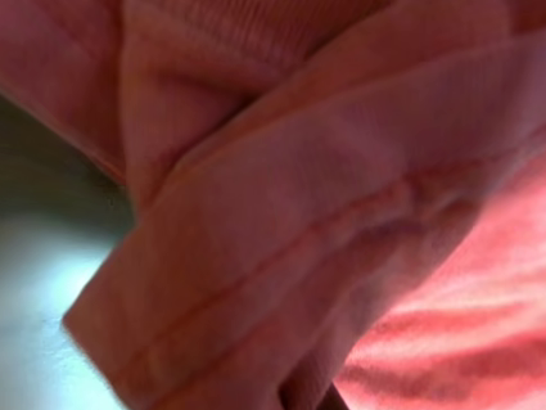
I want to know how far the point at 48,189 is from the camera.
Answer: 7cm.
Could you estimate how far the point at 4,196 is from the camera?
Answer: 7cm.
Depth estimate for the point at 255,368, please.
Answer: 7cm.
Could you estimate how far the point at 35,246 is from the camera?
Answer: 8cm.
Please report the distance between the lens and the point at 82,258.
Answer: 8cm.
